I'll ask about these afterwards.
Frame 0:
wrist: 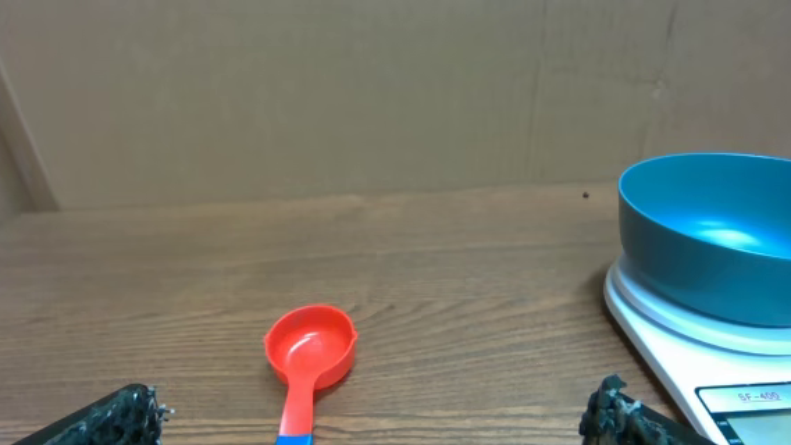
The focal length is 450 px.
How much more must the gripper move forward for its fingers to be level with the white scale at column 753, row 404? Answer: 123 mm.
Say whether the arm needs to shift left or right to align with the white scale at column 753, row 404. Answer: Right.
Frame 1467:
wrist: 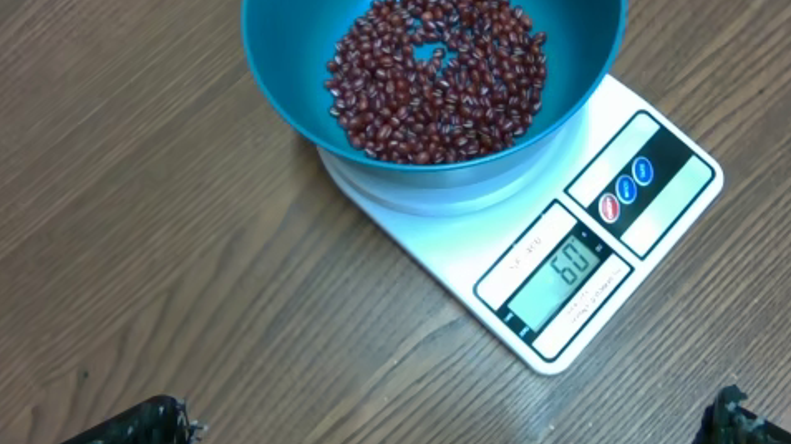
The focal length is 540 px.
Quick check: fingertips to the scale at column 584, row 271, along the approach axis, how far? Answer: 172 mm.
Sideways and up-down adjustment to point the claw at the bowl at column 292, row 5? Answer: 79 mm left, 59 mm up.
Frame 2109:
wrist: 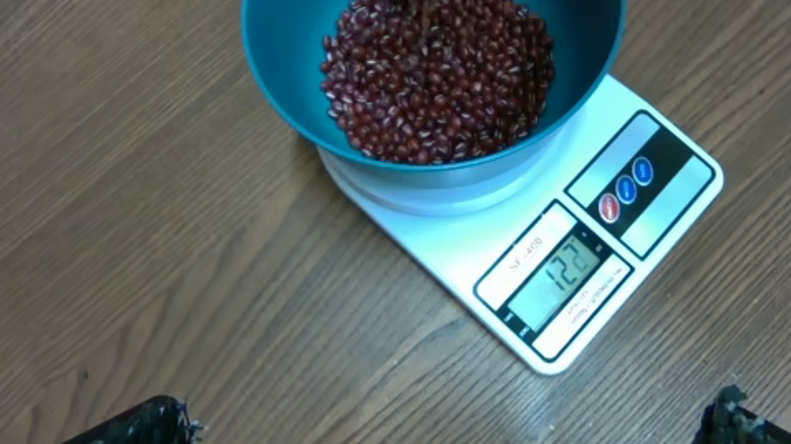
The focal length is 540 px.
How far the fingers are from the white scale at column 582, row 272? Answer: 196 mm.
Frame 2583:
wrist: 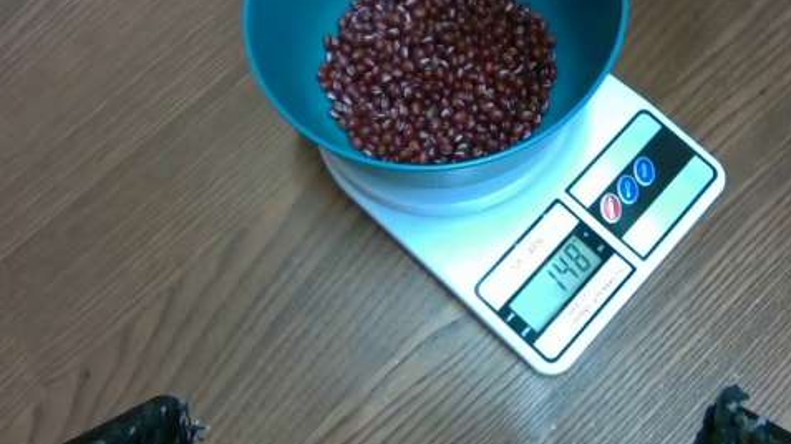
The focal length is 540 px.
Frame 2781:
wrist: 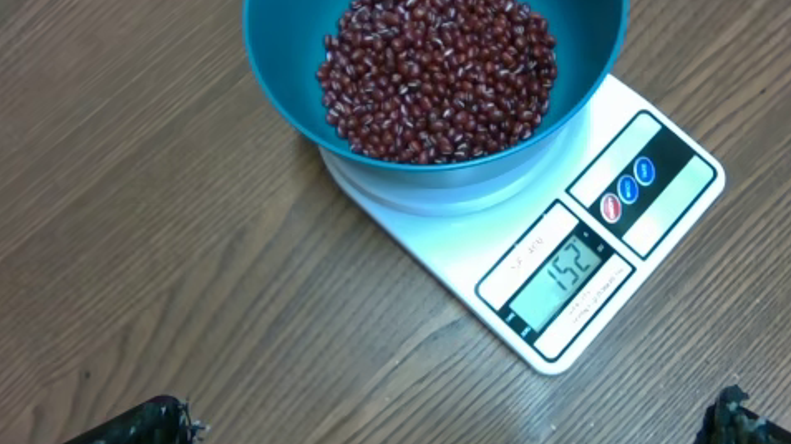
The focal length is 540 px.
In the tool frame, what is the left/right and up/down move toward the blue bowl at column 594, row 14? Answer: 68 mm right, 56 mm up.
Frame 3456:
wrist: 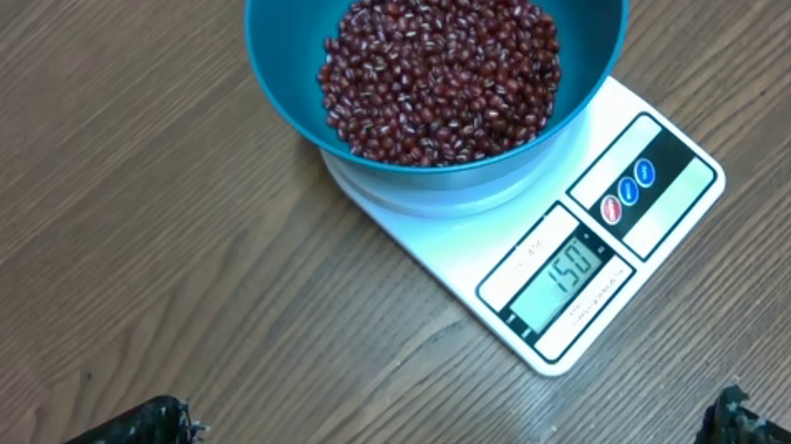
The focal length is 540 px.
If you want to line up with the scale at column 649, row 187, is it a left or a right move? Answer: Right.
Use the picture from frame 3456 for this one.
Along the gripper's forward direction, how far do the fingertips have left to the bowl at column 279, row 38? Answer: 203 mm.
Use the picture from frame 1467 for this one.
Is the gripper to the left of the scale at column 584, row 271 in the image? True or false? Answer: True.
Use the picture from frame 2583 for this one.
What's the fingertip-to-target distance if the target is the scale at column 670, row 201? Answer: 233 mm.
